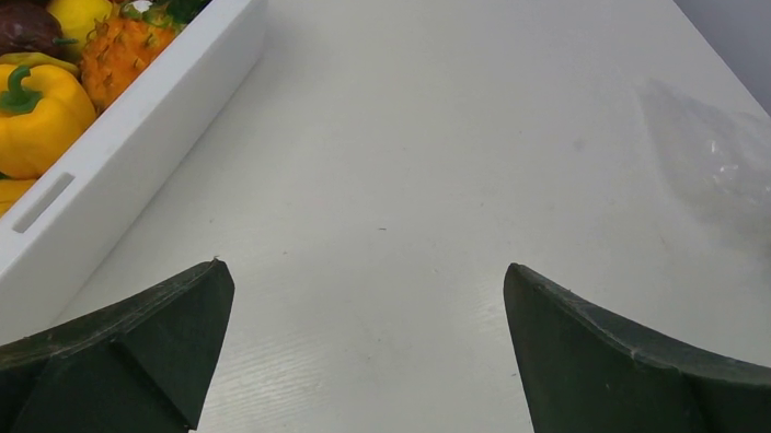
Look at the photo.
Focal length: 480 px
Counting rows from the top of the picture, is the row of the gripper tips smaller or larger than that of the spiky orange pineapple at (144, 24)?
The row number is larger for the gripper tips.
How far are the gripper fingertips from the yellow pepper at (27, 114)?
Something like 288mm.
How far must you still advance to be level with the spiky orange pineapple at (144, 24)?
Close to 248mm.
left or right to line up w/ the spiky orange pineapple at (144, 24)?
I'm going with left.
